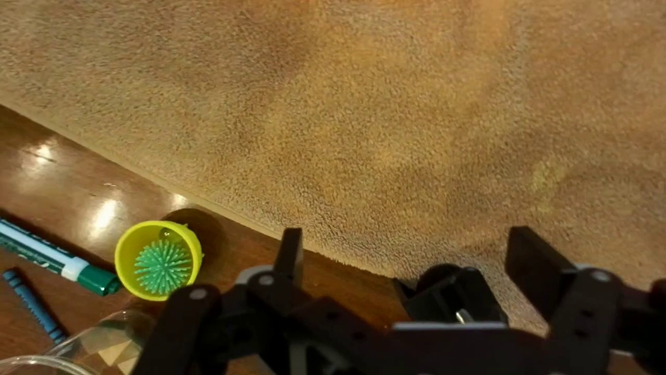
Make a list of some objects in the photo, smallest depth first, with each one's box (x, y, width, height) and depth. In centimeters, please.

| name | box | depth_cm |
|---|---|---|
| black plastic object | [393, 264, 115, 59] | 24.5 |
| clear plastic cup | [0, 310, 155, 65] | 26.2 |
| yellow cup | [114, 221, 89, 80] | 27.0 |
| green spiky ball | [135, 240, 56, 55] | 27.2 |
| tan towel | [0, 0, 666, 327] | 28.7 |
| green marker | [0, 219, 121, 77] | 28.8 |
| blue crayon | [3, 269, 64, 75] | 29.9 |

